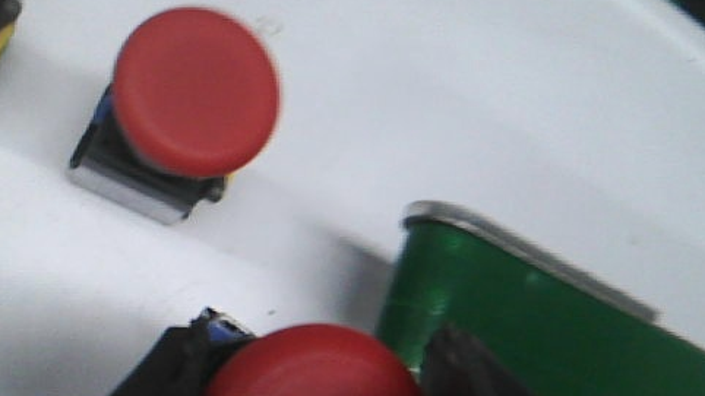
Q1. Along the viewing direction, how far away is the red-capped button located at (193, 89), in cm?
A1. ~16.2 centimetres

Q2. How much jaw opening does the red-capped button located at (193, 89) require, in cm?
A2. ~3.8 centimetres

